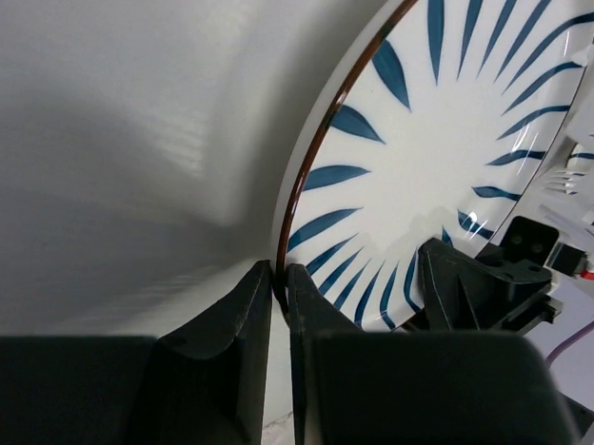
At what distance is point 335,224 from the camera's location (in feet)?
0.53

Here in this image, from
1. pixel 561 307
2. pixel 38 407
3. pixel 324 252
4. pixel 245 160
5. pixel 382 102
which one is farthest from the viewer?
pixel 561 307

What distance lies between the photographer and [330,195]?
149 mm

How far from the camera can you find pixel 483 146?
0.690 feet

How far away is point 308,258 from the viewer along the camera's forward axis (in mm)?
159

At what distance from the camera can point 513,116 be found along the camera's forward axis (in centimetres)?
21.3

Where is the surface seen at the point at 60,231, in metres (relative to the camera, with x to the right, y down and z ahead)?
(-0.059, 0.002, 0.091)

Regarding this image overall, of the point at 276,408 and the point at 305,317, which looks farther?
the point at 276,408

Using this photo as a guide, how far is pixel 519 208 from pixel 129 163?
18.40 inches

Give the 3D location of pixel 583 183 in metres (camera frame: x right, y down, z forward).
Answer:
(0.300, -0.040, 0.388)

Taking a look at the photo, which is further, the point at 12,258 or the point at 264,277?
the point at 264,277

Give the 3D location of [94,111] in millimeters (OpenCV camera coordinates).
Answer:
(-44, -24, 81)

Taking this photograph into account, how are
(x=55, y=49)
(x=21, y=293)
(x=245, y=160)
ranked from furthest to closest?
(x=245, y=160)
(x=21, y=293)
(x=55, y=49)

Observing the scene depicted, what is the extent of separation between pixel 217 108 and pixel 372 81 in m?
0.06

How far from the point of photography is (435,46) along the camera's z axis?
14.2cm

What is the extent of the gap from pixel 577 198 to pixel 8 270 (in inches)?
18.91

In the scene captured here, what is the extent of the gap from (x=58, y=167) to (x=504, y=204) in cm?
27.2

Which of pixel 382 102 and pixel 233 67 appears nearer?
pixel 233 67

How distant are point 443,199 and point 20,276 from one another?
0.20m

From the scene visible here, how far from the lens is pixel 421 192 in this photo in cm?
19.5

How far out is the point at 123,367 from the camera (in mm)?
39

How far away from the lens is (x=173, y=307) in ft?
0.45
